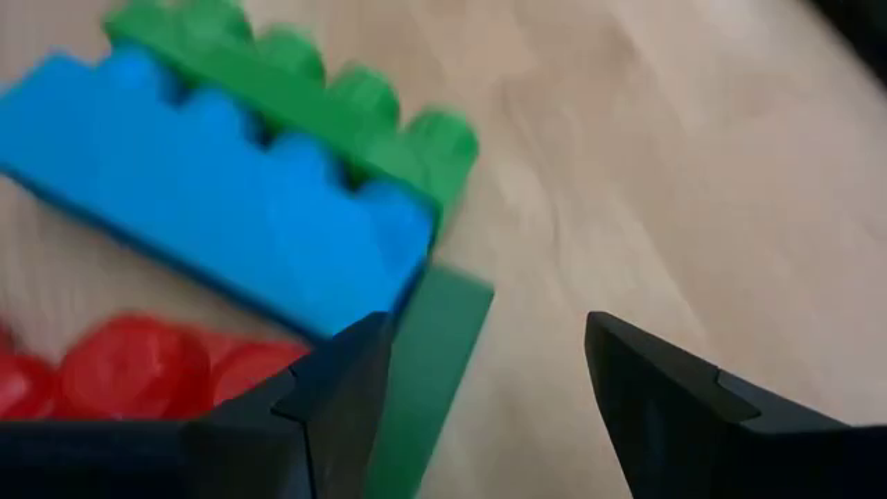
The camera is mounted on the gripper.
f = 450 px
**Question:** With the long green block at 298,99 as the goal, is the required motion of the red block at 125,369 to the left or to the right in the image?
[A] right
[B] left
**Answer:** [A]

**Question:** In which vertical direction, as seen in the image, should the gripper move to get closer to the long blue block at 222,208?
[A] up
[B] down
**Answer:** [A]

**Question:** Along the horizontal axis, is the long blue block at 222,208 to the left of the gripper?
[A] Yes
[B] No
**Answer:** [A]

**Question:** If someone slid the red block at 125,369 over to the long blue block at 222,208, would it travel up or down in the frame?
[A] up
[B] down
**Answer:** [A]

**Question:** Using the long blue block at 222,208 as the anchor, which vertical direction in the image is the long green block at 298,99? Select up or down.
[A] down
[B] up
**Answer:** [B]

